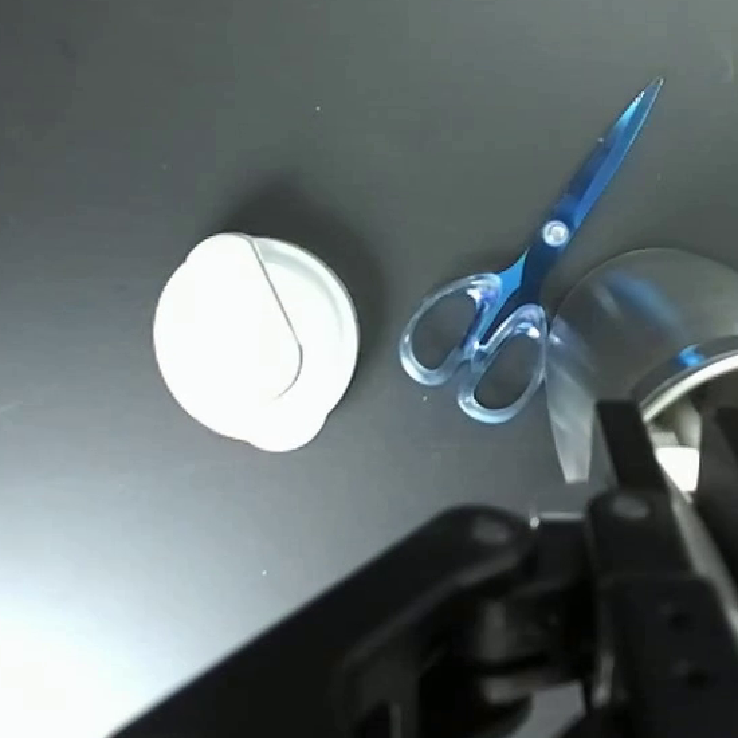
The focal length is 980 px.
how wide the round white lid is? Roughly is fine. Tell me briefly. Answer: 0.09 m wide.
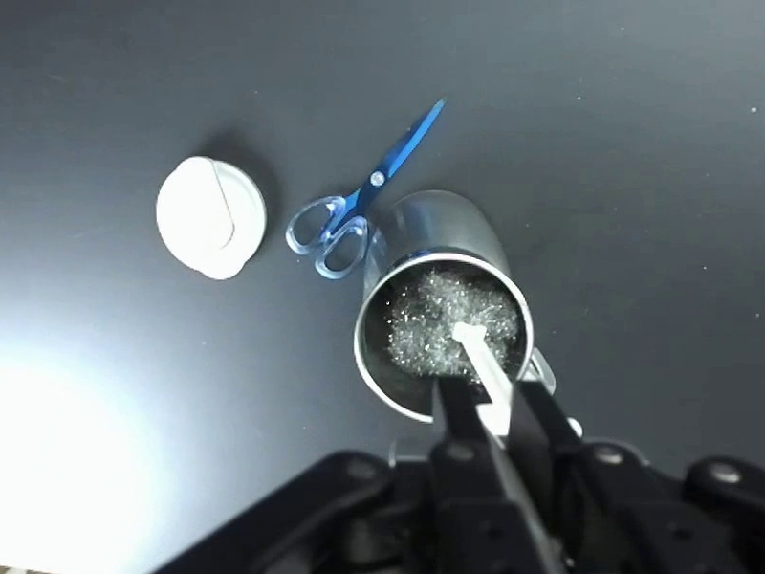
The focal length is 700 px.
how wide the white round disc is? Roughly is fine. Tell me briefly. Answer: 0.09 m wide.
